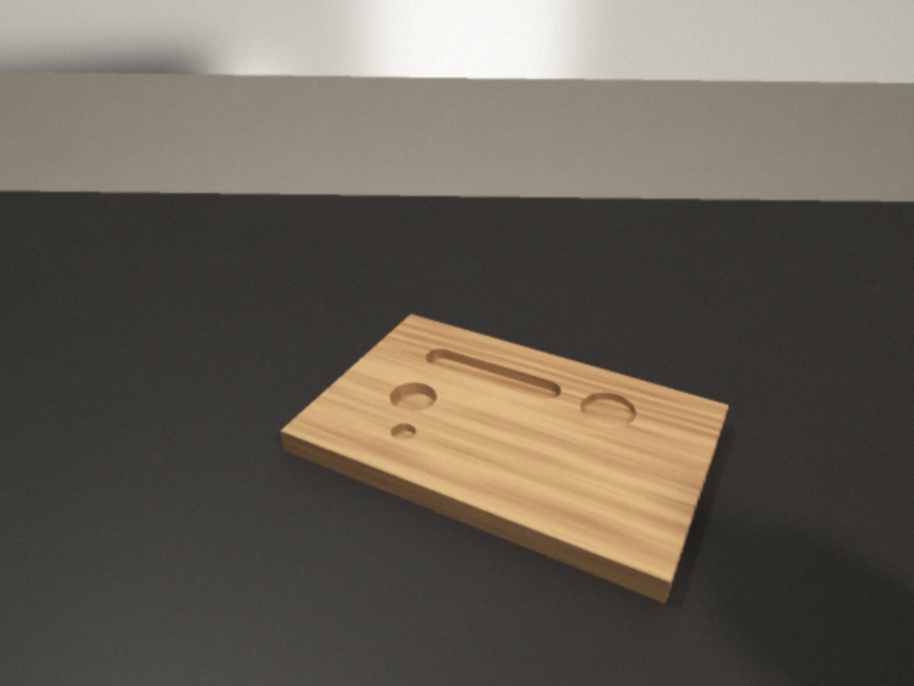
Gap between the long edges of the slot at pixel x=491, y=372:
1.7 centimetres
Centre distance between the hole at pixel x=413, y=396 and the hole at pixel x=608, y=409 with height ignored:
9.8 centimetres
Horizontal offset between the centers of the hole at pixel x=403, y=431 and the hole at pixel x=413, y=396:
2.8 centimetres
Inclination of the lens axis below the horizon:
33 degrees
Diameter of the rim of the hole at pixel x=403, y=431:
1.2 centimetres
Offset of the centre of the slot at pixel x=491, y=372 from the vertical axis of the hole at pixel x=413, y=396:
4.6 centimetres
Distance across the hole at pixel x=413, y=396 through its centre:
2.4 centimetres
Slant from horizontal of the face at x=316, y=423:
0 degrees
